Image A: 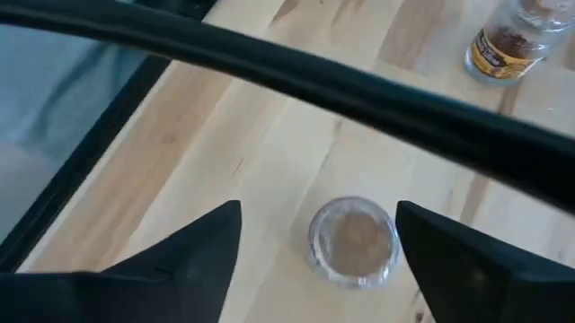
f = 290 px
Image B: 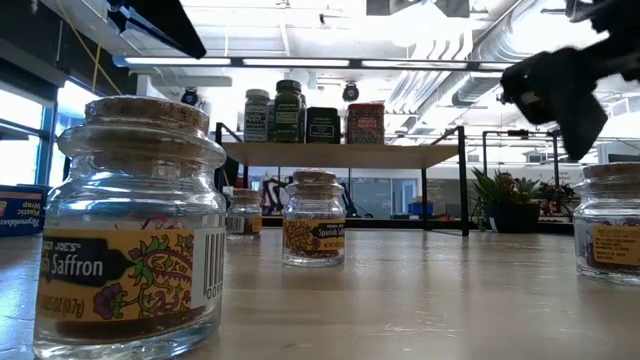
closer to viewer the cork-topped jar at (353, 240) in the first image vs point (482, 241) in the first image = point (482, 241) in the first image
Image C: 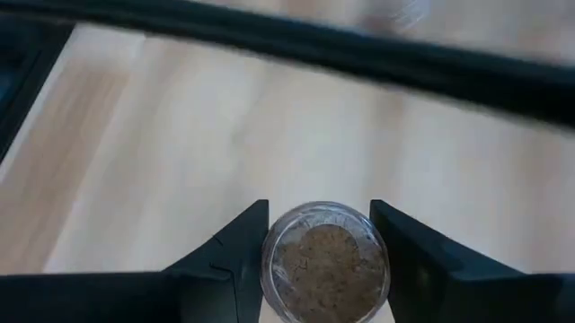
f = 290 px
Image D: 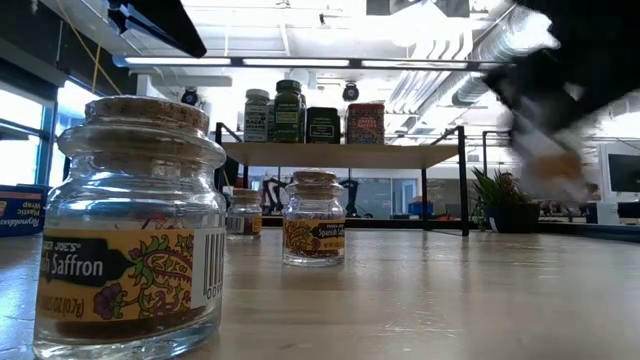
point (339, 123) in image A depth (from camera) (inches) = 8.0
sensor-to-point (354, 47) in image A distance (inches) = 8.8
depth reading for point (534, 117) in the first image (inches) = 7.7
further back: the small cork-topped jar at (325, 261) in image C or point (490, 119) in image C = point (490, 119) in image C
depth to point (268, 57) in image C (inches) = 8.1
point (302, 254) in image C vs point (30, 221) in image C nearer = point (302, 254) in image C
